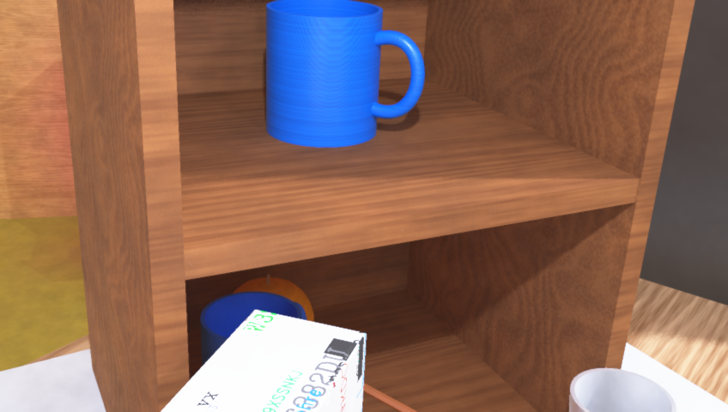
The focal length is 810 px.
Q1. Estimate the camera's range to the mug @ x=330, y=71. No need to be exact. Answer in a sentence.
A1. It's about 0.56 m away.

Q2. Length of the straight line joining the spot at pixel x=583, y=126 and the mug @ x=330, y=71? No need to be exact. Tell me briefly.
A2. Around 0.19 m, point to point.

Q3. How far away from the viewer does the spot at pixel x=477, y=262 sit? No need to be exact. Answer in a sentence.
A3. It's about 0.75 m away.

Q4. Let me know the depth of the spot at pixel x=64, y=311. No need to be exact. Tell me briefly.
A4. 2.39 m, roughly.

Q5. which one closer to camera, the spot at pixel x=85, y=167 or the spot at pixel x=648, y=369? Answer in a sentence.
A5. That would be the spot at pixel x=85, y=167.

Q6. Please tell me the depth of the spot at pixel x=583, y=126 as seen from the camera. No need to be exact. Answer in a sentence.
A6. I'd say 0.60 m.

Q7. Quick one: the spot at pixel x=323, y=301 or the spot at pixel x=309, y=53, which is farther out from the camera? Answer in a sentence.
A7. I'd go with the spot at pixel x=323, y=301.

Q8. What distance separates the spot at pixel x=64, y=311 from the spot at pixel x=323, y=301? No need to be exact. Tell me briefly.
A8. Just about 1.77 m.

